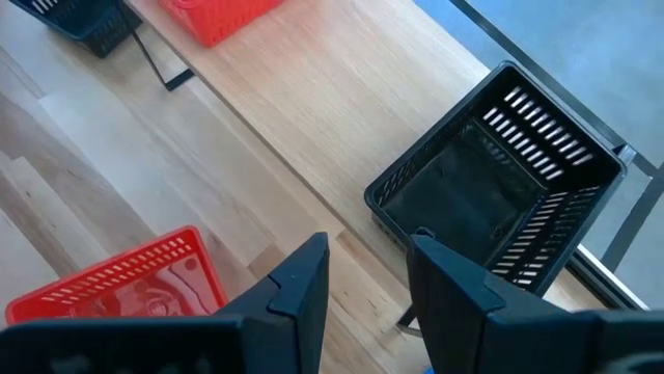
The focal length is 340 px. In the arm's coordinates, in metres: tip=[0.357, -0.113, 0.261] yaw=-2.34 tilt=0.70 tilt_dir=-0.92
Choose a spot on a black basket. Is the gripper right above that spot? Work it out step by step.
Black basket: pixel (505, 180)
Going straight down, the gripper lands at: (315, 287)
Offset right in the picture ≈ 0.142 m
Offset up in the picture ≈ 0.078 m
Picture right, in the arm's axes = (cos(yaw), sin(yaw)) = (cos(-2.34), sin(-2.34)) = (-0.696, -0.718)
Picture up, in the arm's axes = (-sin(yaw), cos(yaw)) = (0.718, -0.696)
Move = offset right × picture right + offset up × picture up = 0.142 × (-0.696, -0.718) + 0.078 × (0.718, -0.696) = (-0.043, -0.156) m
Target = tip + move = (0.357, -0.113) + (-0.043, -0.156) = (0.314, -0.269) m
Distance to move = √((-0.043)² + (-0.156)²) = 0.162 m
Lined up (within 0.02 m)? 0.162 ≥ 0.02, so no
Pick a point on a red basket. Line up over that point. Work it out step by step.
Red basket: pixel (153, 282)
Going straight down, the gripper lands at: (315, 287)
Offset right in the picture ≈ -0.163 m
Offset up in the picture ≈ 0.002 m
Picture right, in the arm's axes = (cos(yaw), sin(yaw)) = (cos(-2.34), sin(-2.34)) = (-0.696, -0.718)
Picture up, in the arm's axes = (-sin(yaw), cos(yaw)) = (0.718, -0.696)
Move = offset right × picture right + offset up × picture up = -0.163 × (-0.696, -0.718) + 0.002 × (0.718, -0.696) = (0.115, 0.116) m
Target = tip + move = (0.357, -0.113) + (0.115, 0.116) = (0.472, 0.003) m
Distance to move = √(0.115² + 0.116²) = 0.163 m
Lined up before the move (within 0.02 m)? 0.163 ≥ 0.02, so no
